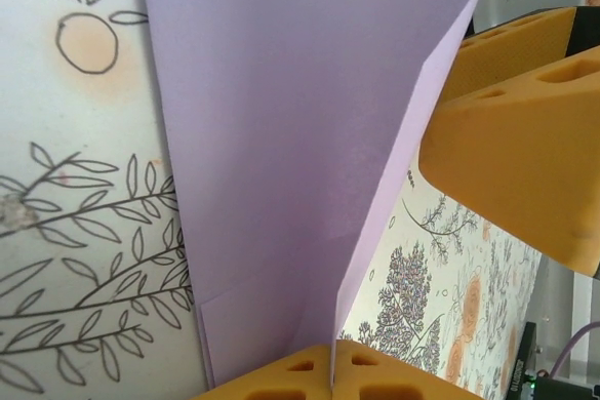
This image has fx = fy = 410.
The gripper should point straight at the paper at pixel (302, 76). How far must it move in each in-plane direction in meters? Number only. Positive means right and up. -0.01, 0.06
